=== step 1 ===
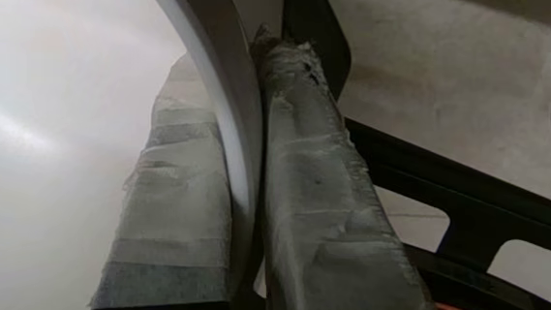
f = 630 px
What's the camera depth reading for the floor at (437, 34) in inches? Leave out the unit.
25.8
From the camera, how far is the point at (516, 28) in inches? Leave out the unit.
25.1
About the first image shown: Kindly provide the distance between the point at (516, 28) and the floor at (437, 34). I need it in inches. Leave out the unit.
2.9
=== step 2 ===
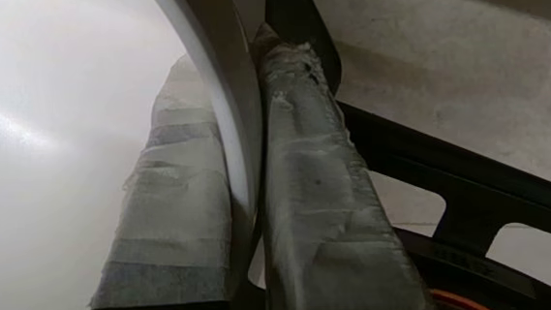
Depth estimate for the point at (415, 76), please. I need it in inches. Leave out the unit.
26.2
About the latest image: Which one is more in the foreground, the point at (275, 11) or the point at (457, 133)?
point at (275, 11)
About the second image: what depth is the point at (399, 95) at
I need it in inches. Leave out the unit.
26.8
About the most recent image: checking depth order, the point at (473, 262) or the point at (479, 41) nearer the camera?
point at (473, 262)
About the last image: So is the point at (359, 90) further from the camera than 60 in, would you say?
no
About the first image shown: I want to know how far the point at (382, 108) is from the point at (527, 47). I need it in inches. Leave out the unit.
6.1
